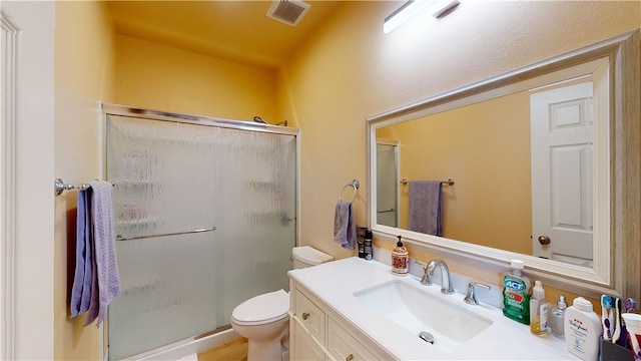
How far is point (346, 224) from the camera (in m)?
1.56
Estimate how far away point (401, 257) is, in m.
1.21
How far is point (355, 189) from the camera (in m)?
1.61
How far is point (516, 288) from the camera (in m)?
0.82
